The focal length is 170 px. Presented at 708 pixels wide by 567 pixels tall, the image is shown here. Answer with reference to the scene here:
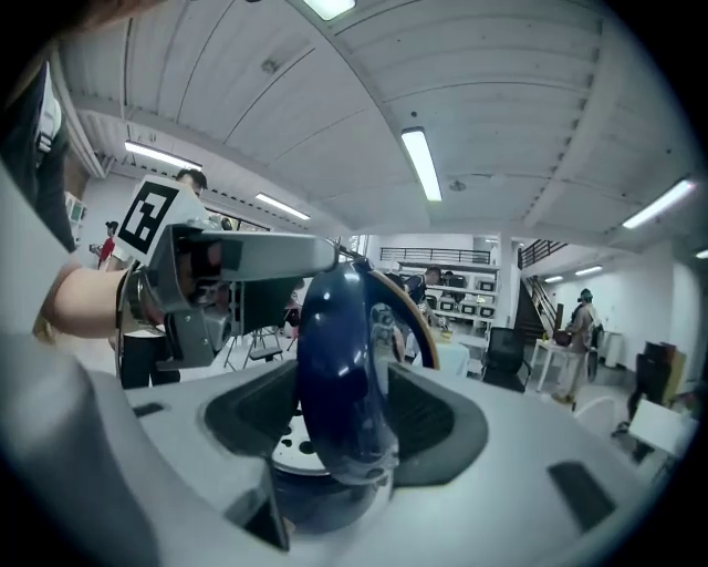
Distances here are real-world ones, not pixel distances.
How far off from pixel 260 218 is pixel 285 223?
79.4 centimetres

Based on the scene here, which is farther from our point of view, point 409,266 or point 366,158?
point 409,266

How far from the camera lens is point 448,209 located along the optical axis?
261.3cm

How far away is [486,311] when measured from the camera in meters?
2.206

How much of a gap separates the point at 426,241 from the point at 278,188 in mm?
7485

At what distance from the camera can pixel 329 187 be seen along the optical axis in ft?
8.652

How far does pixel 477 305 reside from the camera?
231.3 centimetres

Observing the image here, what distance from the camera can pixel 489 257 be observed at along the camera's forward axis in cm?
648.5

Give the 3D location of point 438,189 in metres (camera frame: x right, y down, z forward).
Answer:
(1.140, -1.122, 1.686)

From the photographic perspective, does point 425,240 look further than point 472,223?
Yes

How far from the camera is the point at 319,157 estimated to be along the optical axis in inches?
75.52

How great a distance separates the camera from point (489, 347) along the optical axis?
5.228ft

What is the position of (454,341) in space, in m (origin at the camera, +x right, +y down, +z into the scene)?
(1.538, 0.809, 2.001)

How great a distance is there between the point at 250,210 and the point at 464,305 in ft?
16.671

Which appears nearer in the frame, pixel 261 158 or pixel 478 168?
pixel 478 168

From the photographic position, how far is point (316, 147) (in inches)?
68.17

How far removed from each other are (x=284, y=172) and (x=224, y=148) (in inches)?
38.45
